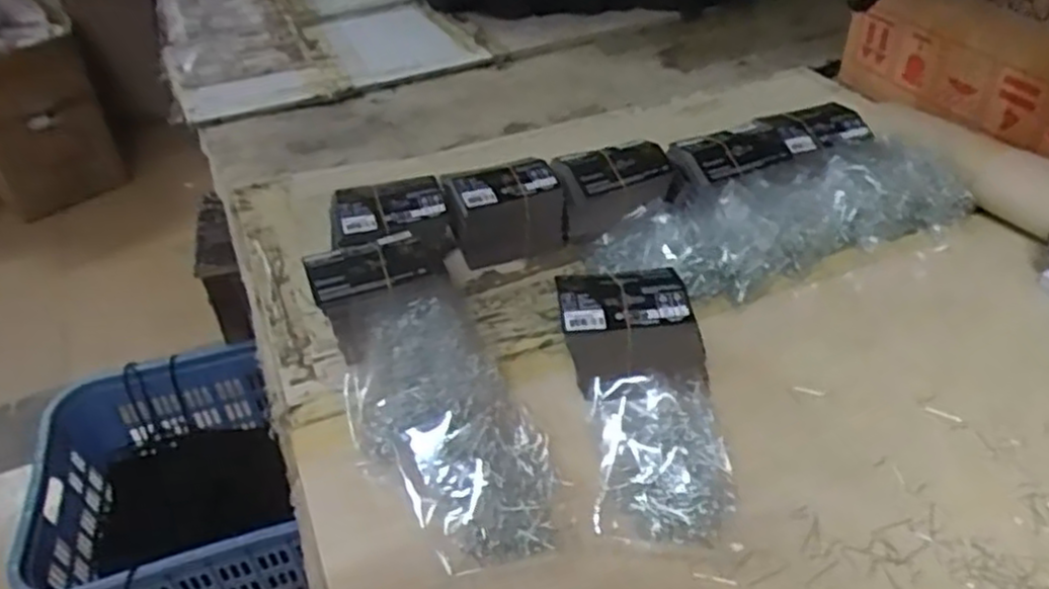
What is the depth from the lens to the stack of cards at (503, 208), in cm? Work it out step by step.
Opposite edges: (453, 224), (565, 198)
Physical size parallel to the image plane ~ 11.1 cm
Size in the image = sqrt((565 - 453)**2 + (224 - 198)**2) = 115 px
Focal length ~ 770 px
Distance from the camera = focal length * physical size / size in the image = 770 * 11.1 / 115 = 74.3 cm
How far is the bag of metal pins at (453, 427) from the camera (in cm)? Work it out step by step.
Opposite edges: (362, 295), (523, 558)
Physical size parallel to the image plane ~ 22.4 cm
Size in the image = sqrt((523 - 362)**2 + (558 - 295)**2) = 308 px
Distance from the camera = focal length * physical size / size in the image = 770 * 22.4 / 308 = 56.0 cm
